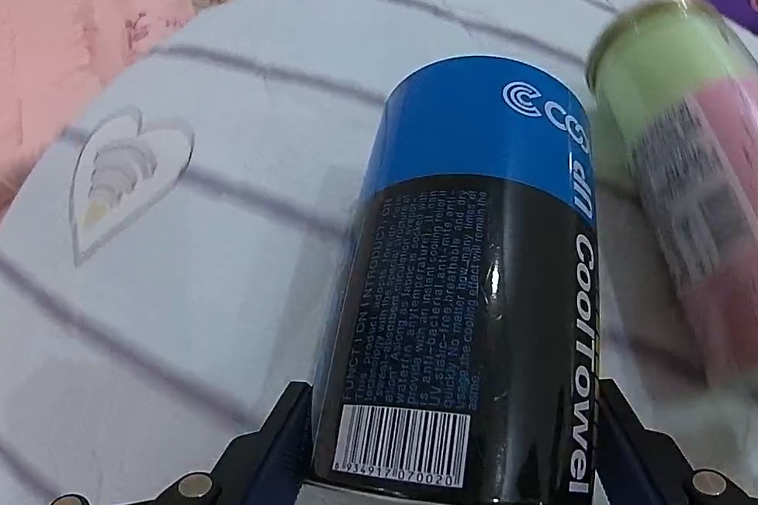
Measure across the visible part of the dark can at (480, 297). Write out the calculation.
Actual size ≈ 5.3 cm
Opposite edges: (345, 289), (598, 304)
Size in pixels = √((598 − 345)² + (304 − 289)²) = 253 px
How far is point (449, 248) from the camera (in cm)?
9.0
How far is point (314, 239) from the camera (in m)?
0.153
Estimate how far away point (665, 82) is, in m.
0.136
